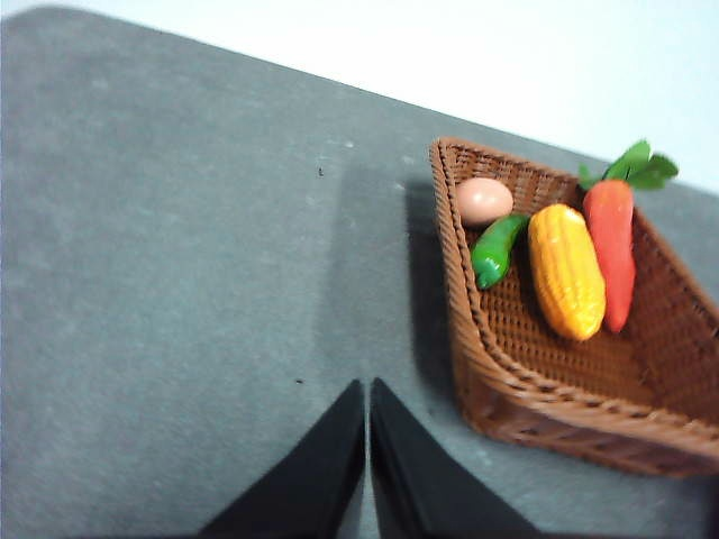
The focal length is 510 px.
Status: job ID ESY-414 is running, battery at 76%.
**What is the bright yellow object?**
An ear of corn, probably a toy

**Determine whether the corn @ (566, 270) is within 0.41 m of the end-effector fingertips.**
Yes.

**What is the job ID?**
ESY-414

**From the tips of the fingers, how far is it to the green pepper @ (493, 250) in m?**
0.257 m away.

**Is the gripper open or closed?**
The gripper looks closed, or very nearly so.

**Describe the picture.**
A brown woven basket on a dark grey surface holds a yellow corn cob, a green pepper, a red carrot-like item with green leaves and a pinkish egg-like object, with dark gripper fingers at the bottom.

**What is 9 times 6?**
Nine times six is 54.

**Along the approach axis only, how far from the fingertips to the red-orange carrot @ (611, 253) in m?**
About 0.276 m.

